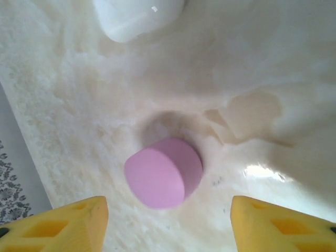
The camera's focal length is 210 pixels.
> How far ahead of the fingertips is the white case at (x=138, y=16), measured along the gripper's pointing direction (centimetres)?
It's 4.9 centimetres.
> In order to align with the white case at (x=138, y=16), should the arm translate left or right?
That's left.
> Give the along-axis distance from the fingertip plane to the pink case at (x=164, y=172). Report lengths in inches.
Approx. 1.1 inches.
